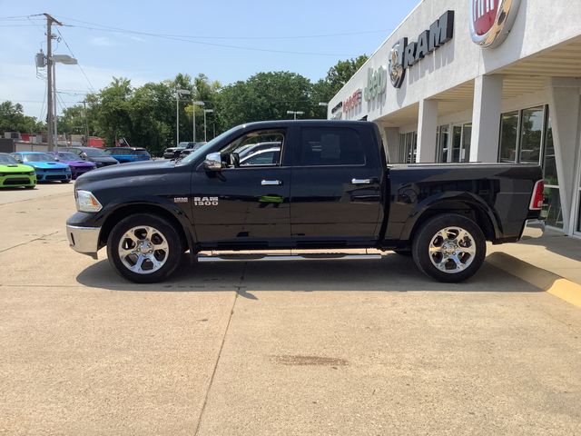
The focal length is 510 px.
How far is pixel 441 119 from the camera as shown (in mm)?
18500

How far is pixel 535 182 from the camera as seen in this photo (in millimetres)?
6328

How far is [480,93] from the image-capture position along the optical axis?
30.0 feet

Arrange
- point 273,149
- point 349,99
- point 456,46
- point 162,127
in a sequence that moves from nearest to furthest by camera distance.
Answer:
point 273,149
point 456,46
point 349,99
point 162,127

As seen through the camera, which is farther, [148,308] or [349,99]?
[349,99]

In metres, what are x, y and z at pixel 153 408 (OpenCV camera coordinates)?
(-0.90, 1.25, 3.33)

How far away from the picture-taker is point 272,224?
6.21m

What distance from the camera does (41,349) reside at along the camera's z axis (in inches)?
167

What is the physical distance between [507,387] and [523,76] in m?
7.09

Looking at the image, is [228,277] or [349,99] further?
[349,99]

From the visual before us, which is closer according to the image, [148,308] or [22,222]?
[148,308]

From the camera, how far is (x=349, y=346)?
172 inches

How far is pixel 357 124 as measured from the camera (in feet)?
21.0

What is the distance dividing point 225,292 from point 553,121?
6.60 metres

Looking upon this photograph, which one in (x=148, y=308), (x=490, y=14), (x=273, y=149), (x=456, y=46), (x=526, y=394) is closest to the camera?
(x=526, y=394)

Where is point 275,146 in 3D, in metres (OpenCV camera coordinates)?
(-0.19, -0.91, 6.42)

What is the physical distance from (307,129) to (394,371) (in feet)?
11.3

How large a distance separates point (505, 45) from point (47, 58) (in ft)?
106

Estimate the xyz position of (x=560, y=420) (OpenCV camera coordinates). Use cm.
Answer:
(172, 129, 322)

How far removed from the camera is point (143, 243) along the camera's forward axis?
20.3 ft

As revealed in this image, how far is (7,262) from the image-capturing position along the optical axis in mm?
7387

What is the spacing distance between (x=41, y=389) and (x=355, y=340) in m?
2.52

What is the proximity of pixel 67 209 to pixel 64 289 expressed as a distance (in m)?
8.94
